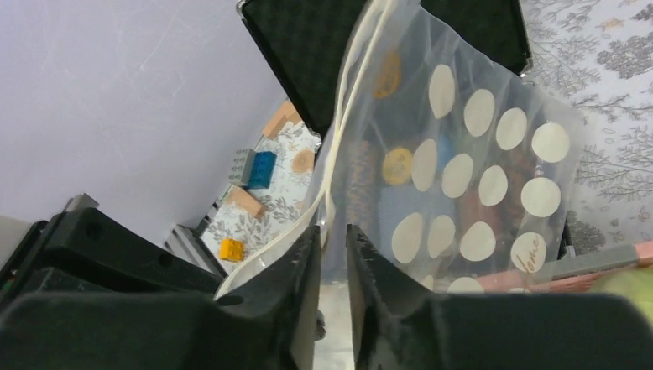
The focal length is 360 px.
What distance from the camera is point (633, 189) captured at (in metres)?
0.332

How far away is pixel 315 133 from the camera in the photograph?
542mm

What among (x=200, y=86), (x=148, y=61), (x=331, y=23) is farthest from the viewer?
(x=200, y=86)

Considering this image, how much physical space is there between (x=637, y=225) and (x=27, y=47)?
2.422 ft

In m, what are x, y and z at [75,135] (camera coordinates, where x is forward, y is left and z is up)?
(0.569, 0.388, 0.077)

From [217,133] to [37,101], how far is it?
0.910ft

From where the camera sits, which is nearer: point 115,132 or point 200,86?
point 115,132

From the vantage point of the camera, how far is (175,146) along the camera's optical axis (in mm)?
674

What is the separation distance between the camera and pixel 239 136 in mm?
747

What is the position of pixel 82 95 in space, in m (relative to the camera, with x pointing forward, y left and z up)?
(0.552, 0.367, 0.135)

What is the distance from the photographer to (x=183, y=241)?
696mm

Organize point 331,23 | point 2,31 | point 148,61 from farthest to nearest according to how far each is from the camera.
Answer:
point 148,61
point 2,31
point 331,23

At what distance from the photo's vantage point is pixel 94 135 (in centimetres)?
58.4

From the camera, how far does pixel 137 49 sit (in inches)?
22.47

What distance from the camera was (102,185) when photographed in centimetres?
62.5

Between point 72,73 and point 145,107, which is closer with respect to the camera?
point 72,73

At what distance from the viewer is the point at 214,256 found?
0.643 m

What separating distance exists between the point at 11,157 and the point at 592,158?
747 mm

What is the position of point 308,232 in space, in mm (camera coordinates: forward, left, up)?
(130, 6, -17)

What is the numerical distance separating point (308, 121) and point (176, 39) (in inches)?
10.64

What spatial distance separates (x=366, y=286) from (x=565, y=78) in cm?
43.8

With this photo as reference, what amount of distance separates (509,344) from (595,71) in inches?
18.82

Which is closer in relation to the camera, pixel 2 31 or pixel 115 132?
pixel 2 31
